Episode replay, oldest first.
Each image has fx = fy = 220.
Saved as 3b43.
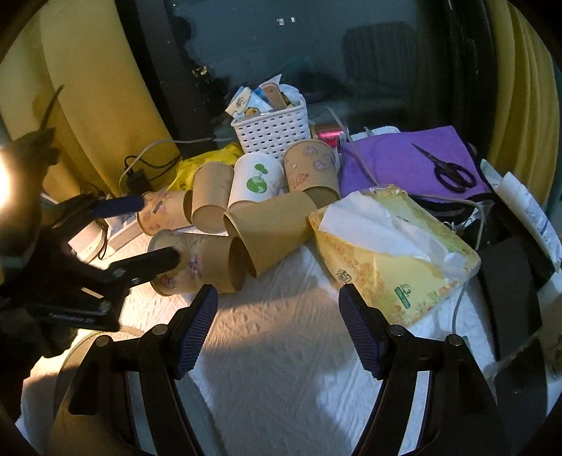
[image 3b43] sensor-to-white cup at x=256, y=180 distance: 24.3 cm
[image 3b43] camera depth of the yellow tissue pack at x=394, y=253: 12.0 cm
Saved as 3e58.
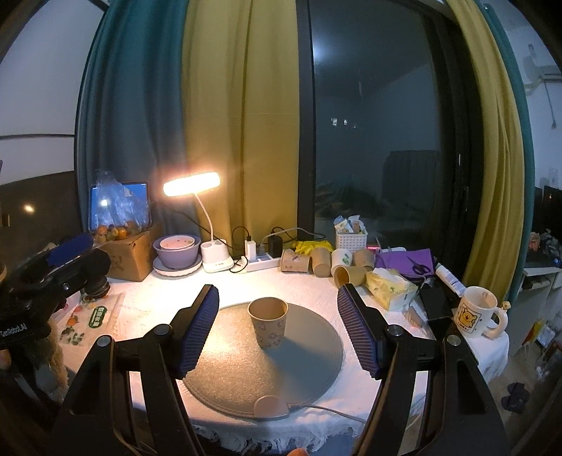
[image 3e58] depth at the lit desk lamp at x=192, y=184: 52.0 cm
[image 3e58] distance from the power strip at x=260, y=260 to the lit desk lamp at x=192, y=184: 32.8 cm
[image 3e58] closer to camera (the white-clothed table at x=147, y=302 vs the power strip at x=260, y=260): the white-clothed table
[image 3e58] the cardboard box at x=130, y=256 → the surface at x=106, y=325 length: 23.1 cm
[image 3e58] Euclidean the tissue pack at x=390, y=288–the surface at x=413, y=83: 96.9 cm
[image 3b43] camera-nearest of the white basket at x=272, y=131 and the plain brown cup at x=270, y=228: the plain brown cup
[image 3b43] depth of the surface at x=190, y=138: 36.0 cm
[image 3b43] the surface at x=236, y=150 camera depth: 32.8 cm
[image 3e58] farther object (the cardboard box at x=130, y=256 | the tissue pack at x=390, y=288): the cardboard box
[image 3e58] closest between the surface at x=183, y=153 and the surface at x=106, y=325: the surface at x=106, y=325
